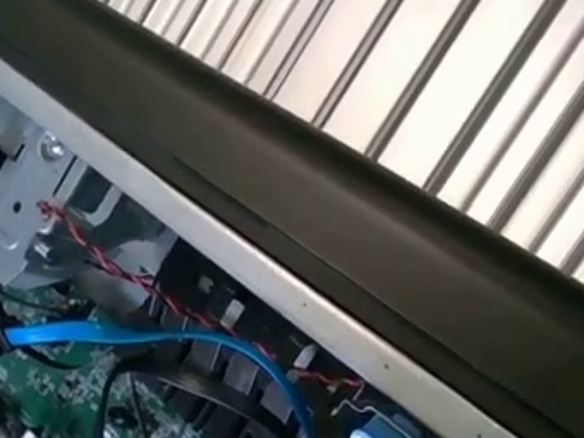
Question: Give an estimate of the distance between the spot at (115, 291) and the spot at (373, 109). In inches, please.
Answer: Around 7.5 inches.

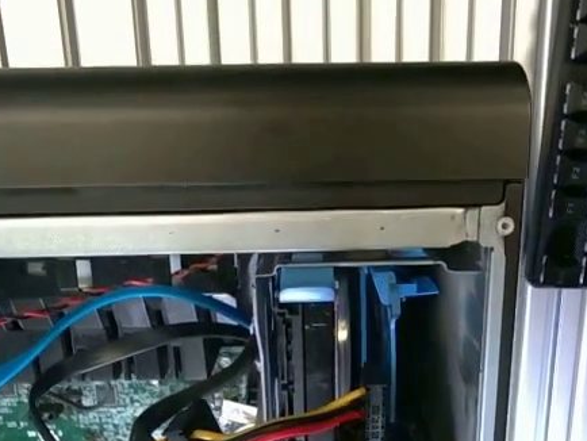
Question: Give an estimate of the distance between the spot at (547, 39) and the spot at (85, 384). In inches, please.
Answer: Around 13.1 inches.

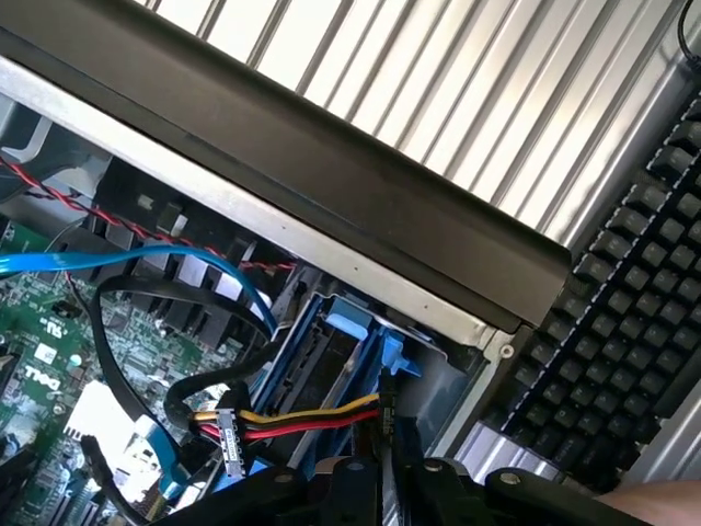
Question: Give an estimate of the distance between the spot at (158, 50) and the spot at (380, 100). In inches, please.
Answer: Around 7.6 inches.

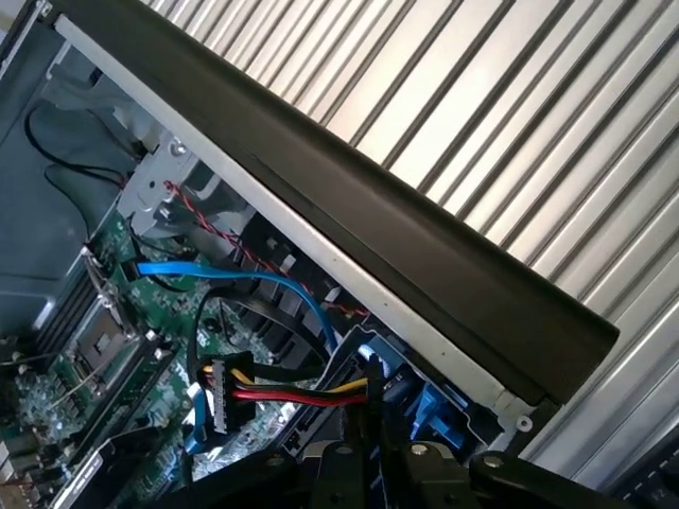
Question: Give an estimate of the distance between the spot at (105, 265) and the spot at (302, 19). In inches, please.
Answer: Around 13.0 inches.

